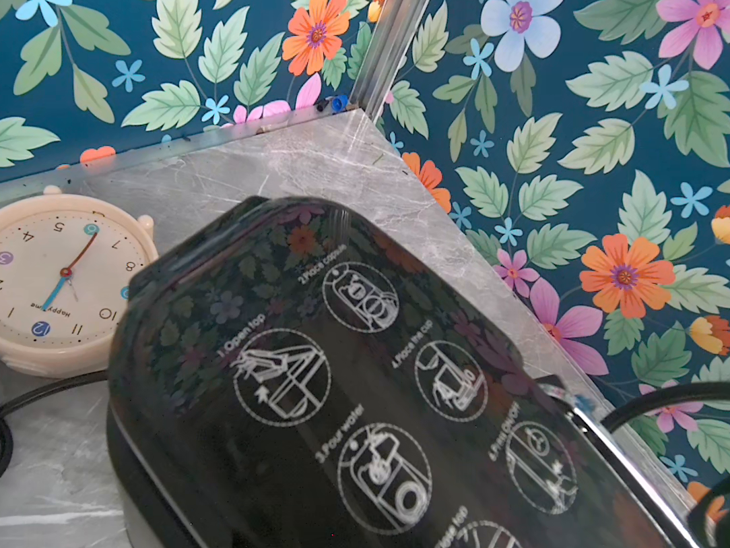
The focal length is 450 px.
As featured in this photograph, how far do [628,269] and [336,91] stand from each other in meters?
0.40

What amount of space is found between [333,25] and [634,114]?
31.5 cm

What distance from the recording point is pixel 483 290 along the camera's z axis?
0.48 meters

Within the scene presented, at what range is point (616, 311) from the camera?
501 millimetres

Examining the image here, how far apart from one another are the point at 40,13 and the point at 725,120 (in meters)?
0.53

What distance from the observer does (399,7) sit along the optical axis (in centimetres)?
53.5

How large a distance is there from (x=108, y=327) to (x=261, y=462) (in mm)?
257

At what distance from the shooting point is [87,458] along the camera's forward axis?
11.01 inches

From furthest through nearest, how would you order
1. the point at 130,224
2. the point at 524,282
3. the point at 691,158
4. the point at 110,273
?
1. the point at 524,282
2. the point at 691,158
3. the point at 130,224
4. the point at 110,273

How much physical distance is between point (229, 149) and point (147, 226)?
14.8cm

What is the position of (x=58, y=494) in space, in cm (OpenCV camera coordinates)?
(-19.1, 12.8, 26.4)

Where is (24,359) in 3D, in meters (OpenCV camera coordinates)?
(-0.215, 0.051, 0.273)

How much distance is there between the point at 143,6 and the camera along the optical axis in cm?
36.6

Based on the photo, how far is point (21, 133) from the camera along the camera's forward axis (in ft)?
1.21

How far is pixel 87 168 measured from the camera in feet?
1.32

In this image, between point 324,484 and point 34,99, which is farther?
point 34,99

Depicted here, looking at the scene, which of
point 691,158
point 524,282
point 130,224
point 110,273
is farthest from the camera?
point 524,282

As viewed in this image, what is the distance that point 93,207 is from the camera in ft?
1.11

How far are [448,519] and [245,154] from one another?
439 millimetres

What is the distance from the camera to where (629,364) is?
0.51 meters

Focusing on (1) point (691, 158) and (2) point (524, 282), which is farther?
(2) point (524, 282)

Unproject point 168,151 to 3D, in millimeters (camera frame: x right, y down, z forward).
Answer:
(-193, -109, 442)

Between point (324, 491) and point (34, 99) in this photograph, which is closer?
point (324, 491)
